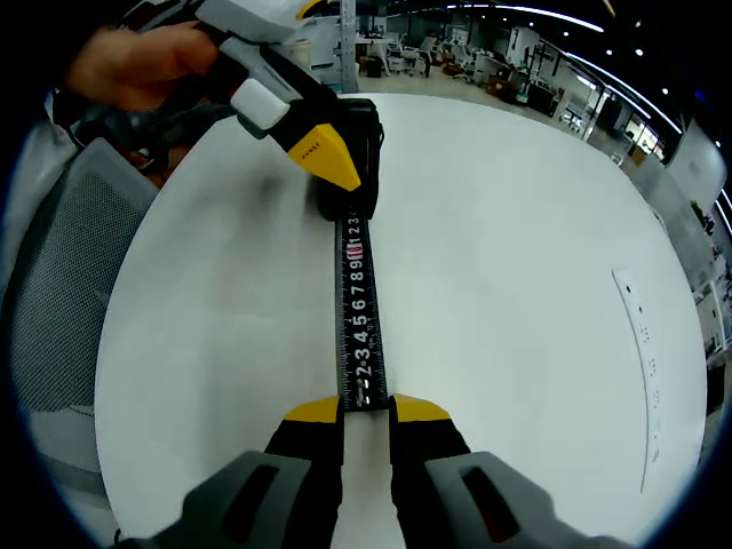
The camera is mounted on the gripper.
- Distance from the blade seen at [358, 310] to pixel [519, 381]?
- 116 millimetres
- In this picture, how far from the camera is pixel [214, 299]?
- 153 millimetres
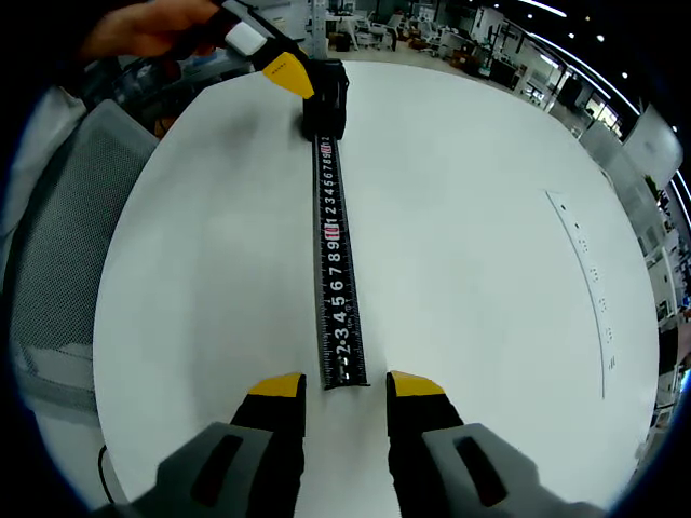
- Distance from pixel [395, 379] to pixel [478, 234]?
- 149 millimetres
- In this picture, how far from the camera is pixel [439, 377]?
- 131 millimetres
